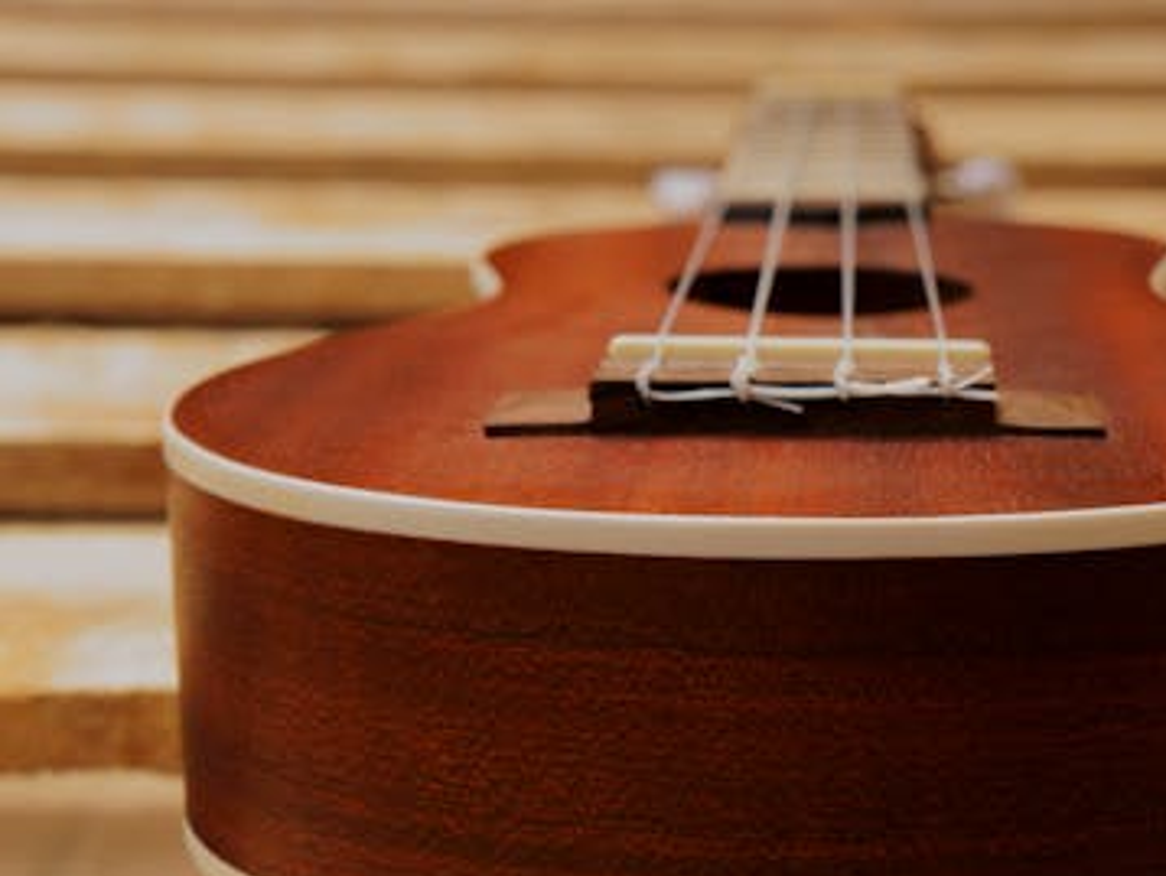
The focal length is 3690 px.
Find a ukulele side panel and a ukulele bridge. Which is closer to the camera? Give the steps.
Ukulele side panel: at (819, 734), depth ≈ 49.6 cm
Ukulele bridge: at (793, 389), depth ≈ 54.7 cm
Depths: 49.6 < 54.7
Closer: ukulele side panel
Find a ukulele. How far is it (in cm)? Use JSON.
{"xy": [822, 597], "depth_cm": 49.3}
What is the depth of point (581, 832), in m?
0.50
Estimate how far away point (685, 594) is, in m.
0.49
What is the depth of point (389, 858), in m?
0.52
